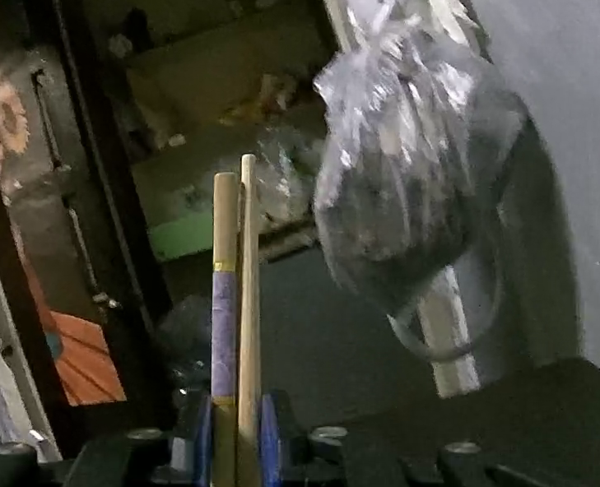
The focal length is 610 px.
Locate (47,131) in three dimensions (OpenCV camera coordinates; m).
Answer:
(-0.745, -0.341, 1.686)

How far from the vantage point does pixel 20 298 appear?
101.7cm

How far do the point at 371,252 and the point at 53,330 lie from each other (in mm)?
1442

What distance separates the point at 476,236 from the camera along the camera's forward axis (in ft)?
1.97

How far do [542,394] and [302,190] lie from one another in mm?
1629

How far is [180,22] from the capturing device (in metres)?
2.13

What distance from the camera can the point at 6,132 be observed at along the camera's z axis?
5.599 feet

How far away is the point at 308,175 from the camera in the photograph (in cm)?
213.5

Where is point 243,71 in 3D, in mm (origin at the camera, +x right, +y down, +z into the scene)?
(-195, -614, 2118)

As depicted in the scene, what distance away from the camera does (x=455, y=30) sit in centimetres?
65.4

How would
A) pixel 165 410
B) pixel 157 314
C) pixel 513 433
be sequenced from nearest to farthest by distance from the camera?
pixel 513 433
pixel 165 410
pixel 157 314

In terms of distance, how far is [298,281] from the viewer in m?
1.26

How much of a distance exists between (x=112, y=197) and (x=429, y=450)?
1.45m

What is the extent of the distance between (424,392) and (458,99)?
2.814 feet

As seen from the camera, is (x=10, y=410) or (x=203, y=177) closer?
(x=10, y=410)

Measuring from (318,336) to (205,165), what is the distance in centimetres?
107.1

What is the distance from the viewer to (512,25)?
0.57 metres

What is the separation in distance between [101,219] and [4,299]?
29.06 inches

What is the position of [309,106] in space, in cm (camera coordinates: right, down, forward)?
(3.6, -47.9, 210.4)

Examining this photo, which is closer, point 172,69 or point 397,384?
point 397,384

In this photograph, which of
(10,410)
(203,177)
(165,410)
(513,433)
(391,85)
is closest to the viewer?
(513,433)

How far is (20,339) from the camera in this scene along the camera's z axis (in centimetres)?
98.7

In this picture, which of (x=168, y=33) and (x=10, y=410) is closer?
(x=10, y=410)
